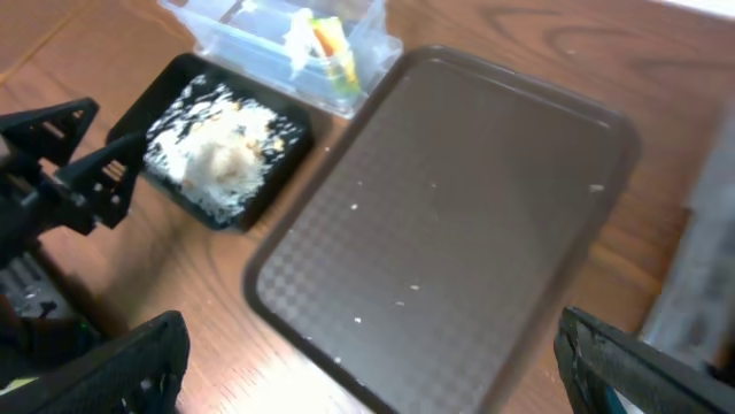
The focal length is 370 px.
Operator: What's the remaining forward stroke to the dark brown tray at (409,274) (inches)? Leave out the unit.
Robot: 10.4
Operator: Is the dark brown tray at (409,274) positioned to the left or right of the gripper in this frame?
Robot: right
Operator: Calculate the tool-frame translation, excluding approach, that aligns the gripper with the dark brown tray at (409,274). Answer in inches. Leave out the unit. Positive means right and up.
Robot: [1.8, -6.4]
